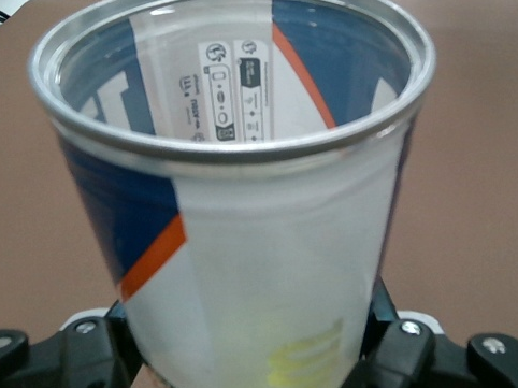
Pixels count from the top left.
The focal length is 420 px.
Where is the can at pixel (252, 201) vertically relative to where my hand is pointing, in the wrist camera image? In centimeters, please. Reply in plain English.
5.8cm up.
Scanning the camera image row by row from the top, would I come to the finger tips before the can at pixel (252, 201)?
No.
